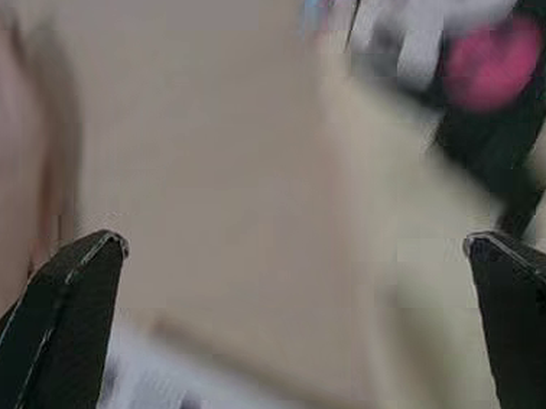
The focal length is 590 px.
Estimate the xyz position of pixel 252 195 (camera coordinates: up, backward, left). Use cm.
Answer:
(0.5, -33.0, 1.2)

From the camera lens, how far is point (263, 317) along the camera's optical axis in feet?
0.92

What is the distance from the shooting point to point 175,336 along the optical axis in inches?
12.12

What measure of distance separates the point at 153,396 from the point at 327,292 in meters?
0.10

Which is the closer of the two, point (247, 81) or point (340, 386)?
point (340, 386)

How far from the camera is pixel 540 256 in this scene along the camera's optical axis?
0.312ft

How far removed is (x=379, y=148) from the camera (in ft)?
0.89

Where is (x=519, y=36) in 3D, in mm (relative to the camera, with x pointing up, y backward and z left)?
(73, -257, -108)

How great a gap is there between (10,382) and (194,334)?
9.26 inches

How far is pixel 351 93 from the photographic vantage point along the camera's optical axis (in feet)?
0.99

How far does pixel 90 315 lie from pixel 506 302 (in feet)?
0.22

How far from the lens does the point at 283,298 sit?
280 millimetres

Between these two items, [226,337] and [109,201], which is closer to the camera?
[226,337]

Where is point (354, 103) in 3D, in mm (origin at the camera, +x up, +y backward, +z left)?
(51, -297, -41)

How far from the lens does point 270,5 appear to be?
1.384 feet

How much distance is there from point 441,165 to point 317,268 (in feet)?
0.24

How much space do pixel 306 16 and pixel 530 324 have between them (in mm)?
330

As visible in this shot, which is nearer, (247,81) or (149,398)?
(149,398)

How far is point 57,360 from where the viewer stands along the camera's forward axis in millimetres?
76

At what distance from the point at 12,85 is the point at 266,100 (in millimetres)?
207

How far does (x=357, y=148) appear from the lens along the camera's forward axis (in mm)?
279
